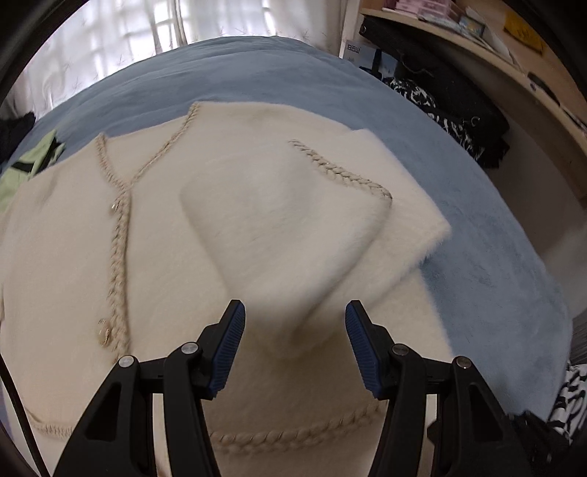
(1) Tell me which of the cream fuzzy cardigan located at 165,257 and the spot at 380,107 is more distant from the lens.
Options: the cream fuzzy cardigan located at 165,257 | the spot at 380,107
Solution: the spot at 380,107
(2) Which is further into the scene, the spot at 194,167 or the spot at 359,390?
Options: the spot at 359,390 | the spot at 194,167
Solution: the spot at 194,167
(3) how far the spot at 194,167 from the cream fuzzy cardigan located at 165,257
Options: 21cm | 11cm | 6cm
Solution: 11cm
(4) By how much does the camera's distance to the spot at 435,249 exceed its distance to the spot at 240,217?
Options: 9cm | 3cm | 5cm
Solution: 3cm
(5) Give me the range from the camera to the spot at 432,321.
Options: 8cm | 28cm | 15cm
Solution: 15cm
